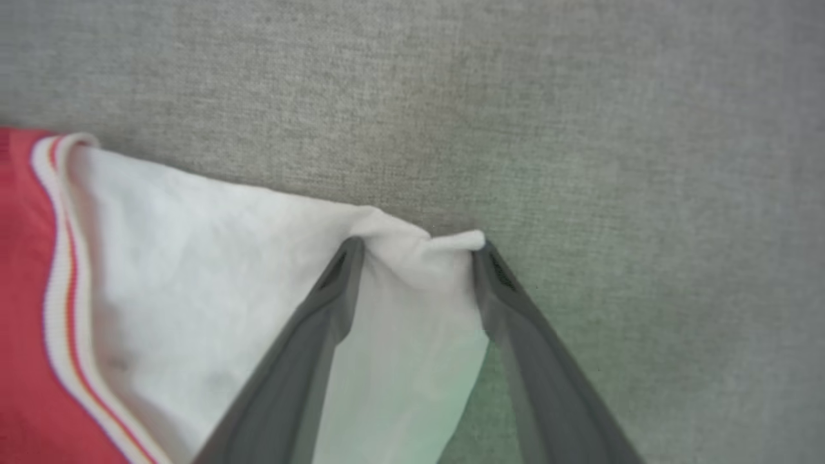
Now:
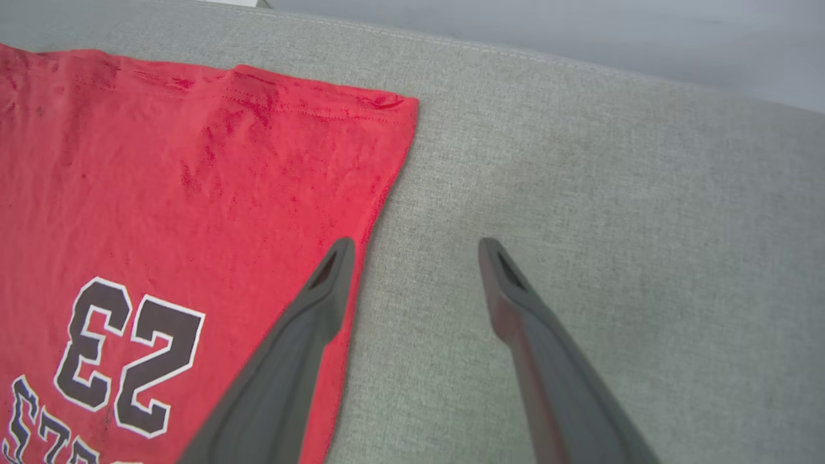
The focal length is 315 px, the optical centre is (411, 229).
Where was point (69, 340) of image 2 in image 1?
out of view
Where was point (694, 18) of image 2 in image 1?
out of view
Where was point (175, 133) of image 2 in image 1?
out of view
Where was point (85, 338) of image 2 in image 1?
out of view
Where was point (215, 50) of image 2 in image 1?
out of view
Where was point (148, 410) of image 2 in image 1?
out of view
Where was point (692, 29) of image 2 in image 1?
out of view
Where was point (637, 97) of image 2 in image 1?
out of view
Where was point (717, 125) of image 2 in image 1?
out of view
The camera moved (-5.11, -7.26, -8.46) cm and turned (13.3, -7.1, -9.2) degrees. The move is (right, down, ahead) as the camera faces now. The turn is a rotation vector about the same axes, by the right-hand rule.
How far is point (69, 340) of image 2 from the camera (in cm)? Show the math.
Match in image 1: out of view, so can't triangulate
Estimated depth ≈ 19.9 cm
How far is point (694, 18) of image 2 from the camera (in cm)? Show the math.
Match in image 1: out of view, so can't triangulate
Estimated depth ≈ 27.6 cm
